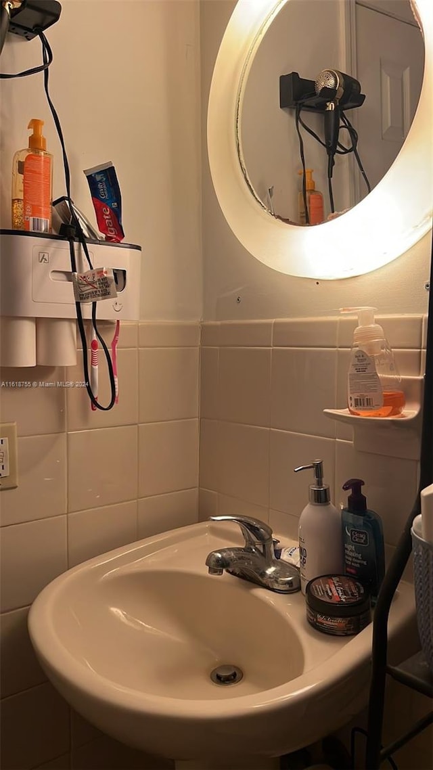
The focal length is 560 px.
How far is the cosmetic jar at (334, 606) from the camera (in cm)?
81.2
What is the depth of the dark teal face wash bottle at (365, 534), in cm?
87.8
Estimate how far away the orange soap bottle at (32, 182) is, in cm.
96.4
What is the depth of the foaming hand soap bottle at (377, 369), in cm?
87.6
